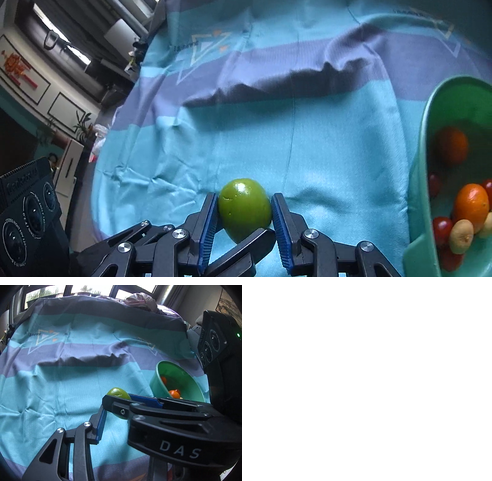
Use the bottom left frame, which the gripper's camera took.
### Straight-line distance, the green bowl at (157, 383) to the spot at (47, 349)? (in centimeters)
Around 38.1 cm.

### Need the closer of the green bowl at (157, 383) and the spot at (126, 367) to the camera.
The green bowl at (157, 383).

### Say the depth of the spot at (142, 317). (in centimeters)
Around 50.5 cm.

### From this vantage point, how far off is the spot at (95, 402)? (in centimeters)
Around 19.7 cm.

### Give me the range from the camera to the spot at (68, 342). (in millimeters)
Around 303 mm.

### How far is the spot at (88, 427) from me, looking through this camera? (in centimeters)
Around 7.0 cm.

